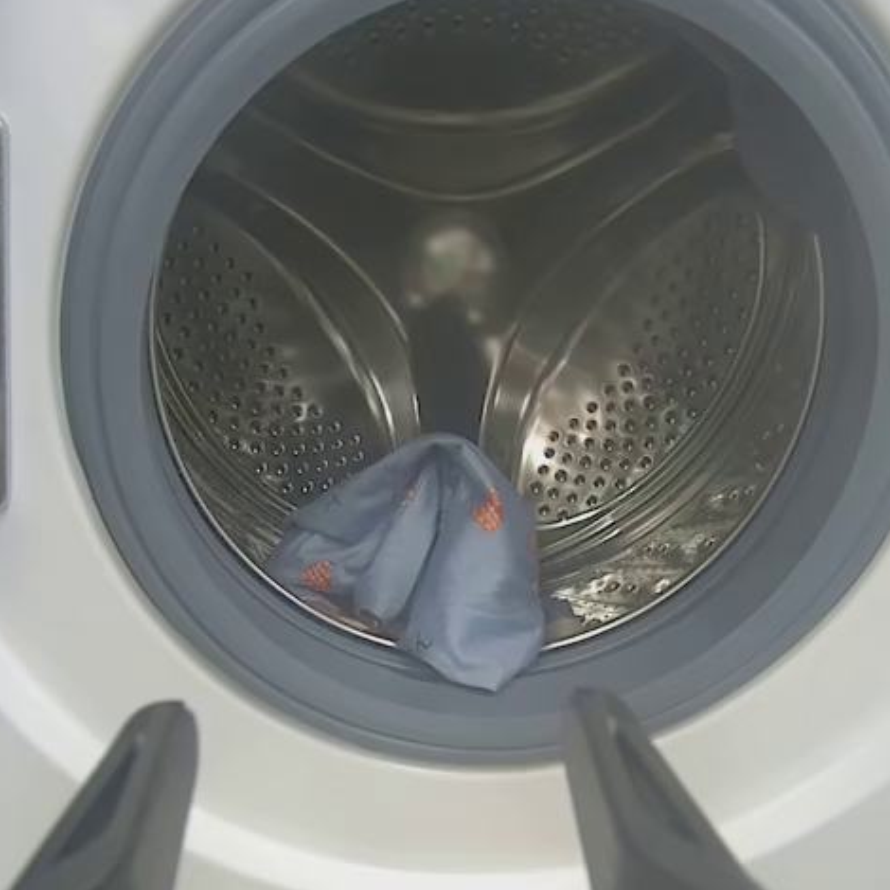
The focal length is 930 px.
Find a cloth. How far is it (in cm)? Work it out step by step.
Location: (425, 557)
Opposite edges: (333, 488), (546, 612)
Span in pixels = sqrt((546 - 333)^2 + (612 - 488)^2) = 246 px
Actual span: about 13.2 cm
Depth = focal length * actual span / span in pixels = 930 * 13.2 / 246 = 49.9 cm
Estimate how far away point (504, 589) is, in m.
0.45
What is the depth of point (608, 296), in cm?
64.1
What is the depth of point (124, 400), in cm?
33.1
